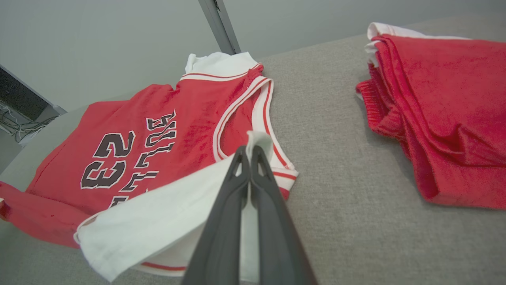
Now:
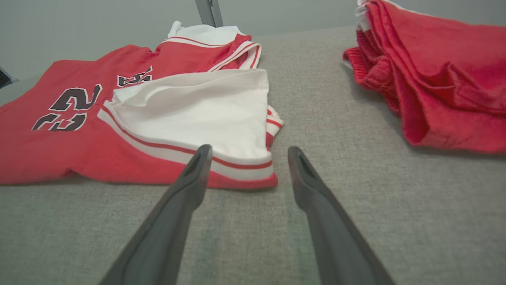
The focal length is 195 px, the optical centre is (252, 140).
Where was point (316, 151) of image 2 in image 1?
[330, 205]
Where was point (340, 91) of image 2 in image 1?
[354, 132]
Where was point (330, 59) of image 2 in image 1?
[343, 90]
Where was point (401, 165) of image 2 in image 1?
[413, 220]
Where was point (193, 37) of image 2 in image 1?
[209, 71]
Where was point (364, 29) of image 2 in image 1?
[376, 65]
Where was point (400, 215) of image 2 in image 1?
[409, 274]
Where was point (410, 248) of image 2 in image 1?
out of view
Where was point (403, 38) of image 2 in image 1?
[414, 86]
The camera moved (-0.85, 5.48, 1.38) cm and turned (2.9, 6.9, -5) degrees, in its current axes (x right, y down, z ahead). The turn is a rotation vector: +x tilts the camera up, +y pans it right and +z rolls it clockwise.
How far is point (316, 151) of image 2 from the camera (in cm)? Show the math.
Match in image 1: (330, 205)
Lens distortion: small
With the camera's turn undone = (330, 205) rotated by (-2.9, -6.9, 5) degrees = (299, 219)
Shift in y = 219 - 151 = 68 px
Pixels from centre = 219 - 140 = 79 px
Depth = (focal length * move down - pixels from centre * move ahead) / shift = (195 * 5.48 - 79 * 1.38) / 68 = (1068.6 - 109.02) / 68 = 959.58 / 68 = 14.1 cm
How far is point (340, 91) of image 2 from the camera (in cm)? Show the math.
Match in image 1: (354, 132)
Lens distortion: small
With the camera's turn undone = (354, 132) rotated by (-2.9, -6.9, 5) degrees = (326, 149)
Shift in y = 149 - 91 = 58 px
Pixels from centre = 149 - 140 = 9 px
Depth = (focal length * move down - pixels from centre * move ahead) / shift = (195 * 5.48 - 9 * 1.38) / 58 = (1068.6 - 12.42) / 58 = 1056.18 / 58 = 18.2 cm
